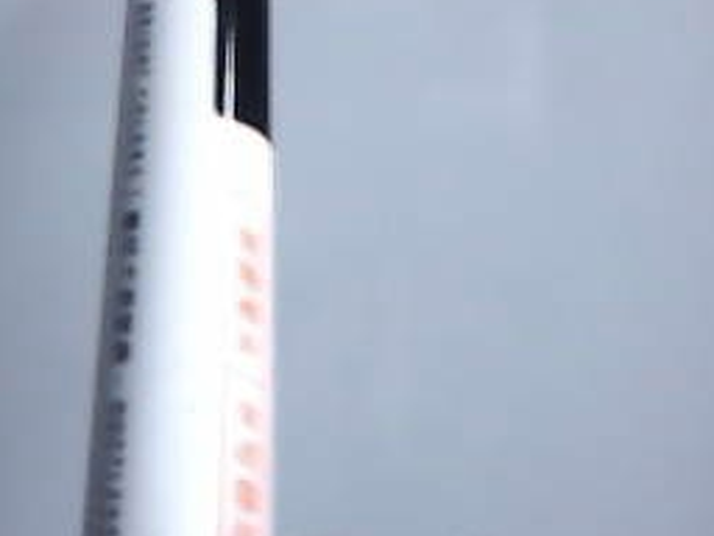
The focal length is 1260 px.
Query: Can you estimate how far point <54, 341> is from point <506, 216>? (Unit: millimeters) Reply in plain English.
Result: Measured in 3D, the distance from point <506, 216> to point <54, 341> is 146 millimetres.
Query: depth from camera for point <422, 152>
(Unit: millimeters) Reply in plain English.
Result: Point <422, 152> has a depth from the camera of 351 millimetres.
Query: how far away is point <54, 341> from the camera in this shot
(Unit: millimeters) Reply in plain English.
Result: Point <54, 341> is at a depth of 397 millimetres.
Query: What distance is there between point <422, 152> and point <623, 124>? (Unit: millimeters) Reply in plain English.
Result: Point <422, 152> and point <623, 124> are 54 millimetres apart.
